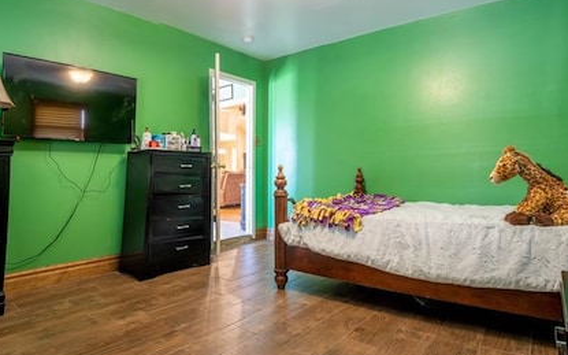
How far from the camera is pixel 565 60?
2.68 metres

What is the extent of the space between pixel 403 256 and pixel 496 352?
0.61 meters

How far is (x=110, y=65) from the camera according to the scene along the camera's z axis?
2.98 meters

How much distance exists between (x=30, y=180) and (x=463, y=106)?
151 inches

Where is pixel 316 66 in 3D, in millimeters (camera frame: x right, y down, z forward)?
(409, -1418, 4081)

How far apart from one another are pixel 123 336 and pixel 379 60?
11.0 ft

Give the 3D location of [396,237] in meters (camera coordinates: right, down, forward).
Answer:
(0.71, 0.37, 2.17)

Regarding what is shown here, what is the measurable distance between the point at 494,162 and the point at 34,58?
13.1 ft

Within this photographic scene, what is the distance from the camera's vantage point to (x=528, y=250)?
1.81 m

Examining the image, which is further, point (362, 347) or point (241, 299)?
point (241, 299)

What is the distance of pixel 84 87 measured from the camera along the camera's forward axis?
2.77m

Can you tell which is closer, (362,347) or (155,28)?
(362,347)

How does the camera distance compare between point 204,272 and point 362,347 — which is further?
point 204,272

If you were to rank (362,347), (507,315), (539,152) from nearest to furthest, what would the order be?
(362,347) → (507,315) → (539,152)

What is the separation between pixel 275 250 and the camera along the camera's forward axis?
2.71 m

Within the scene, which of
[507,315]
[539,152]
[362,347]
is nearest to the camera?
[362,347]

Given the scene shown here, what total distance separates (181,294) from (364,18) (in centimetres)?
303

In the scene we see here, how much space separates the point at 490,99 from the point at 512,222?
160cm

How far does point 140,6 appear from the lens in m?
2.91

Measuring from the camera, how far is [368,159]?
377 cm

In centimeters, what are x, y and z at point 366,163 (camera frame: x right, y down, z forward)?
(92, -18, 379)

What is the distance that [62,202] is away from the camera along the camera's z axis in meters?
2.79

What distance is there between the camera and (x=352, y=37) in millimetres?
3754
